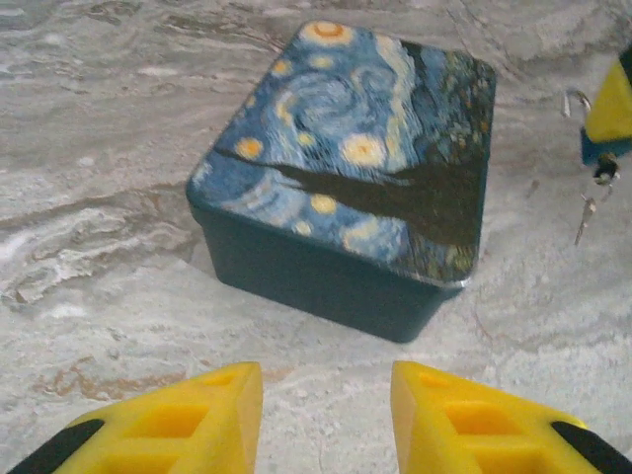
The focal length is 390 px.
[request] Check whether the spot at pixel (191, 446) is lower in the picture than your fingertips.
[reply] yes
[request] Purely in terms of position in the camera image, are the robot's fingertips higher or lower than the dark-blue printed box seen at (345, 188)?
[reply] lower
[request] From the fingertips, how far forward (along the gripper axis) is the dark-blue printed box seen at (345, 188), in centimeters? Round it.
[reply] 10 centimeters
